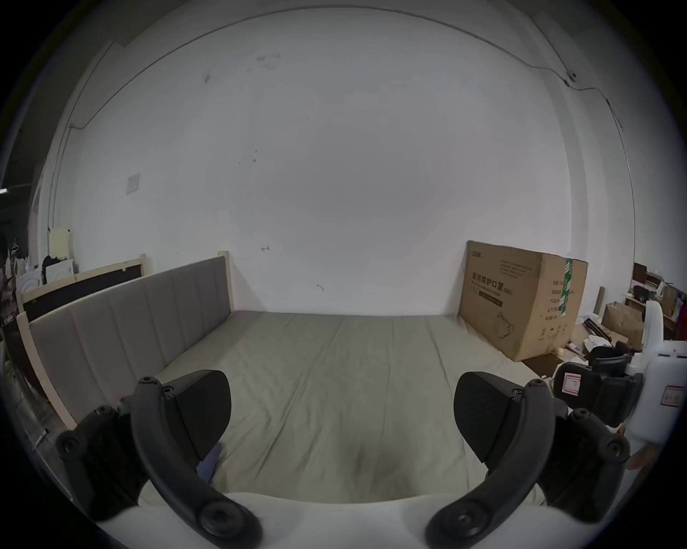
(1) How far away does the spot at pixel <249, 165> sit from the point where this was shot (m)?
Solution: 1.019
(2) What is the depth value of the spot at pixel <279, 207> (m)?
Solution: 1.086
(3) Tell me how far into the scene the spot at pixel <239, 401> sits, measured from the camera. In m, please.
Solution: 0.486
